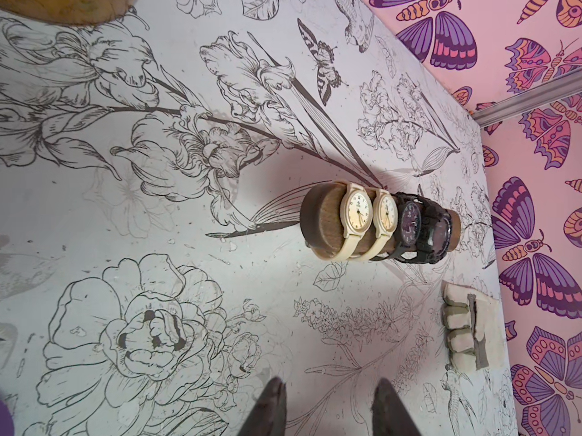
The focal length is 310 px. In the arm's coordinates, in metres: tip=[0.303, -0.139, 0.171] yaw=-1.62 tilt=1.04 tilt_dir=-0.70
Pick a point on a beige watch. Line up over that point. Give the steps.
Beige watch: at (384, 202)
Where the gripper would land: (158, 356)
Gap right in the image ≈ 0.128 m
Gap up in the image ≈ 0.109 m
Image right, in the arm's axes = (cos(yaw), sin(yaw)) = (cos(-1.62), sin(-1.62)) = (-0.049, -0.999)
Image up, in the arm's axes = (-sin(yaw), cos(yaw)) = (0.999, -0.049)
Move = gap right × image right + gap up × image up = 0.128 × (-0.049, -0.999) + 0.109 × (0.999, -0.049) = (0.103, -0.133) m
Target = tip + move = (0.303, -0.139) + (0.103, -0.133) = (0.406, -0.272) m
Distance to move = √(0.103² + (-0.133)²) = 0.168 m
Lined up to begin with (within 0.02 m)? 0.168 ≥ 0.02, so no
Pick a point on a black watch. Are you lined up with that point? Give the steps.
Black watch: at (405, 234)
Where the gripper would land: (158, 356)
Gap right in the image ≈ 0.172 m
Gap up in the image ≈ 0.093 m
Image right, in the arm's axes = (cos(yaw), sin(yaw)) = (cos(-1.62), sin(-1.62)) = (-0.049, -0.999)
Image up, in the arm's axes = (-sin(yaw), cos(yaw)) = (0.999, -0.049)
Move = gap right × image right + gap up × image up = 0.172 × (-0.049, -0.999) + 0.093 × (0.999, -0.049) = (0.084, -0.176) m
Target = tip + move = (0.303, -0.139) + (0.084, -0.176) = (0.387, -0.315) m
Distance to move = √(0.084² + (-0.176)²) = 0.195 m
Lined up (within 0.02 m)? 0.195 ≥ 0.02, so no
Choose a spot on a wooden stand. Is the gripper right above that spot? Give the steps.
Wooden stand: at (320, 206)
Where the gripper would land: (158, 356)
Gap right in the image ≈ 0.065 m
Gap up in the image ≈ 0.093 m
Image right, in the arm's axes = (cos(yaw), sin(yaw)) = (cos(-1.62), sin(-1.62)) = (-0.049, -0.999)
Image up, in the arm's axes = (-sin(yaw), cos(yaw)) = (0.999, -0.049)
Move = gap right × image right + gap up × image up = 0.065 × (-0.049, -0.999) + 0.093 × (0.999, -0.049) = (0.090, -0.069) m
Target = tip + move = (0.303, -0.139) + (0.090, -0.069) = (0.393, -0.208) m
Distance to move = √(0.090² + (-0.069)²) = 0.113 m
Lined up (within 0.02 m)? 0.113 ≥ 0.02, so no
